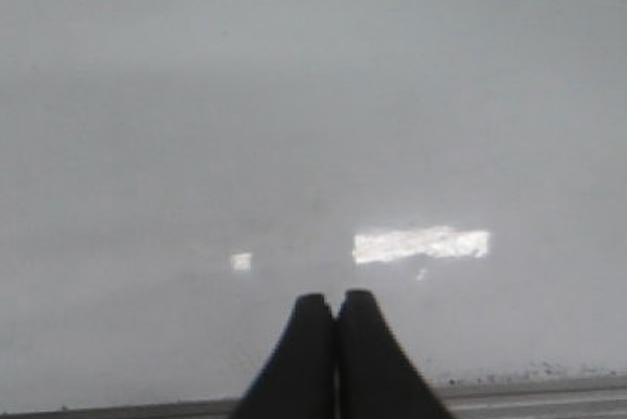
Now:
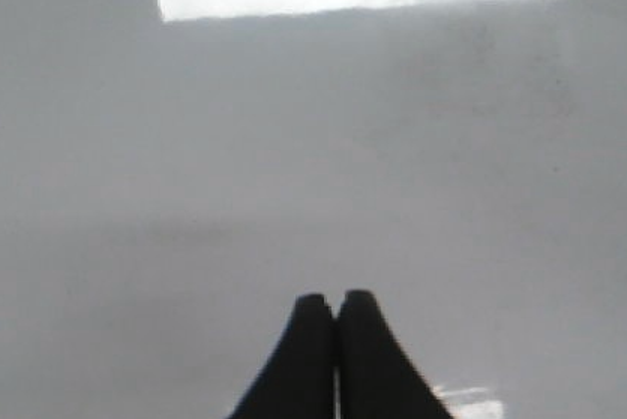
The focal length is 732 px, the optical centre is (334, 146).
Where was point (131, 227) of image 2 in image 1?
[70, 4]
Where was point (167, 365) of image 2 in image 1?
[124, 154]
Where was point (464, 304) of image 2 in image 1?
[451, 79]
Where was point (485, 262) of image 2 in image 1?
[475, 32]
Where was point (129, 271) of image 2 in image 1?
[73, 53]
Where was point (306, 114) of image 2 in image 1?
out of view
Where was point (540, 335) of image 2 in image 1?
[535, 109]
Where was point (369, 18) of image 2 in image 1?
out of view
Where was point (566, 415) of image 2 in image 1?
[560, 191]
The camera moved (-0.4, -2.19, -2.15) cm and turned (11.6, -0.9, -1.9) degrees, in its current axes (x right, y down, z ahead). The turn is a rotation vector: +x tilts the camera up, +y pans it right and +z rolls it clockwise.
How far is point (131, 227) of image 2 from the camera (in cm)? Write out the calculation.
Match in image 1: (70, 4)
Lens distortion: small
Corrected for the turn = (70, 4) rotated by (-11.6, 0.9, 1.9) degrees = (90, 146)
Disparity in y = 146 - 227 = -81 px
Pixels from centre = 146 - 146 = 0 px
Depth = (focal length · move down - pixels from centre · move ahead) / disparity = (732 · (-2.19) - 0 · (-2.15)) / (-81) = (-1603.08 - 0) / (-81) = -1603.08 / (-81) = 19.8 cm
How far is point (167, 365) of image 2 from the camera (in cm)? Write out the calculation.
Match in image 1: (124, 154)
Lens distortion: small
Corrected for the turn = (124, 154) rotated by (-11.6, 0.9, 1.9) degrees = (129, 297)
Disparity in y = 297 - 365 = -68 px
Pixels from centre = 297 - 146 = 151 px
Depth = (focal length · move down - pixels from centre · move ahead) / disparity = (732 · (-2.19) - 151 · (-2.15)) / (-68) = (-1603.08 - (-324.65)) / (-68) = -1278.43 / (-68) = 18.8 cm
